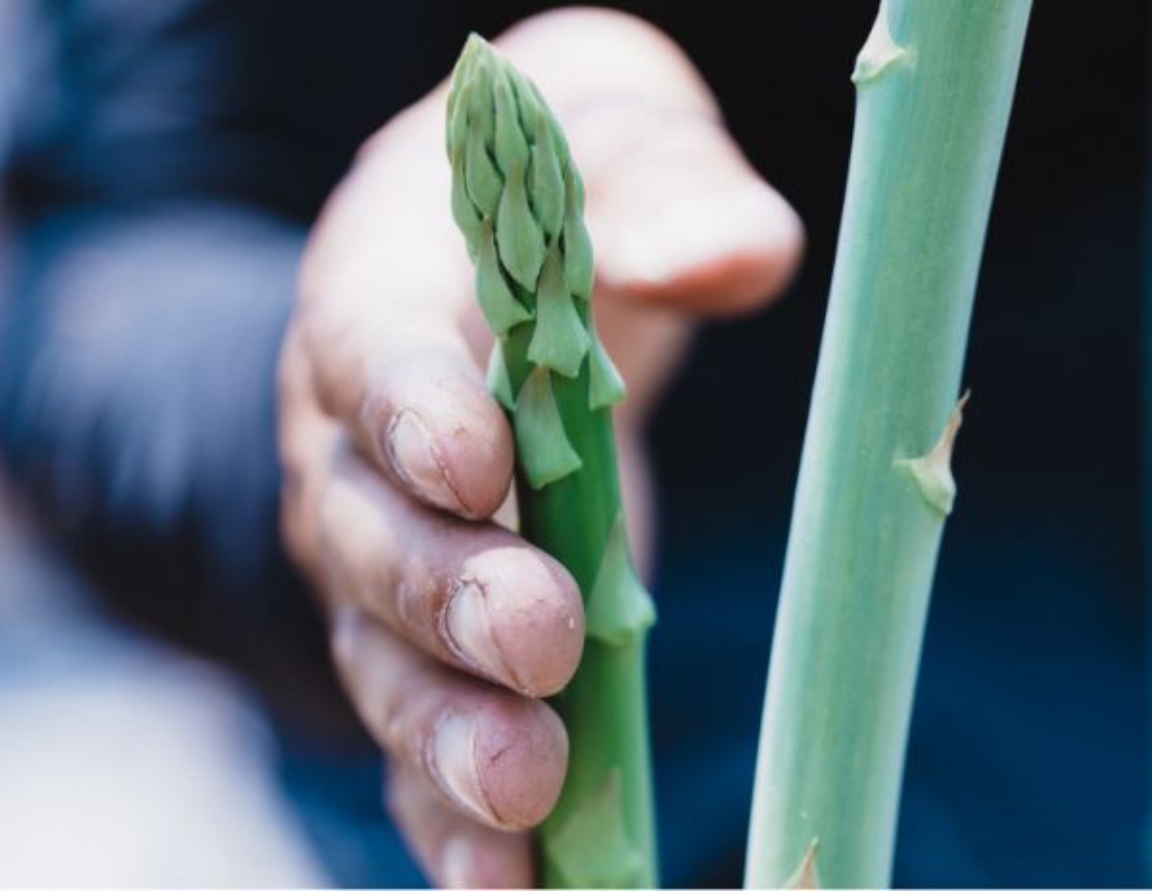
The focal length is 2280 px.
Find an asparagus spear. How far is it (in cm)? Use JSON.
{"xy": [557, 444], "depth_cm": 30.7}
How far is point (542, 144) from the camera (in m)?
0.30
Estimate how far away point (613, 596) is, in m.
0.31
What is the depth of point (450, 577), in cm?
33.4
